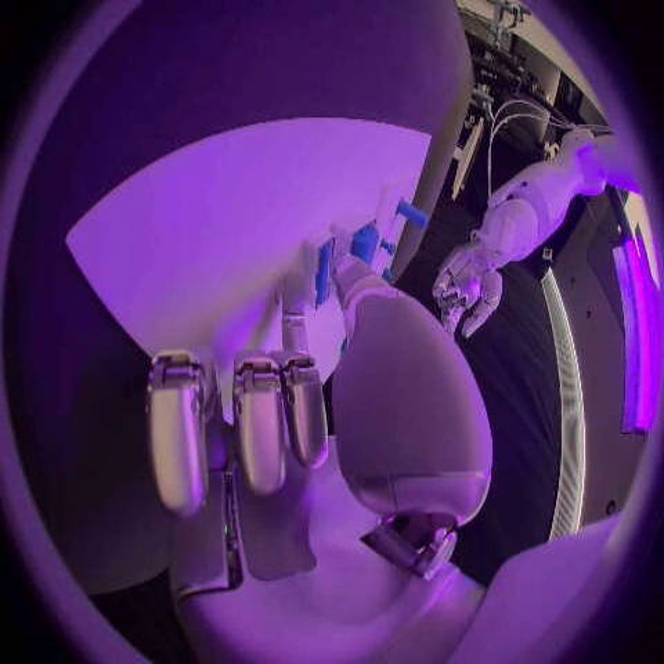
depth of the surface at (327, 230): 14.0 centimetres
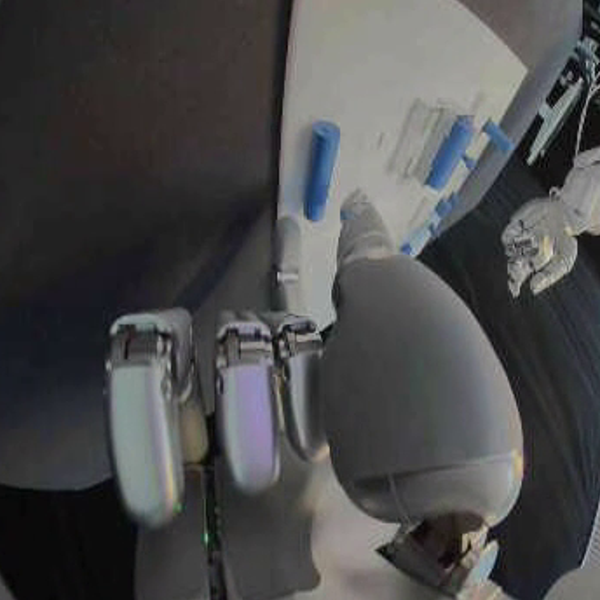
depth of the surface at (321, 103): 10.1 centimetres
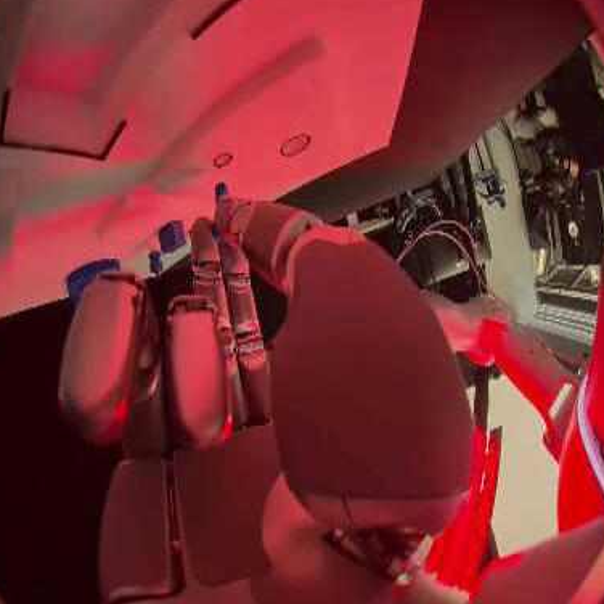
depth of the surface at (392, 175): 34.1 centimetres
